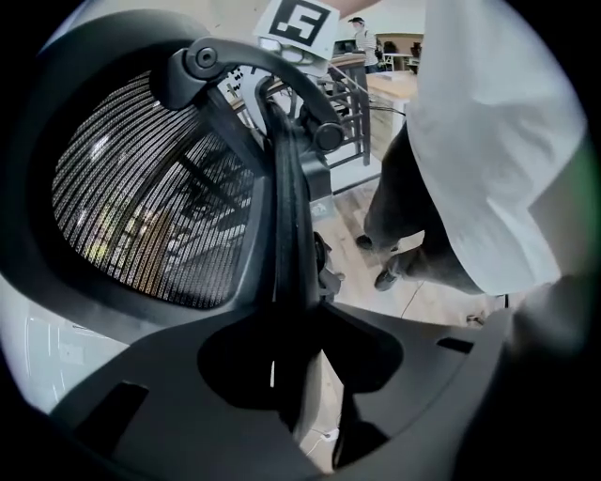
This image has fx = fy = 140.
(1) Estimate depth: the spot at (343, 174). [centimetres] A rough figure will do. Number only.
Solution: 125
(2) Estimate depth: the spot at (342, 224). [centimetres] A rough figure will do. Number only.
Solution: 113
(3) Estimate depth: the spot at (320, 232). [centimetres] A rough figure will do. Number only.
Solution: 117
(4) Estimate depth: the spot at (369, 260). [centimetres] A rough figure will do. Number only.
Solution: 96
(5) Estimate depth: the spot at (350, 243). [centimetres] A rough figure will do. Number only.
Solution: 106
(6) Estimate depth: the spot at (347, 195). [centimetres] A rough figure will do. Number only.
Solution: 122
(7) If I drew a straight line from the spot at (342, 224) to the spot at (347, 195), how long would it be (centimetres)? A rough figure will do. Number only.
Solution: 30
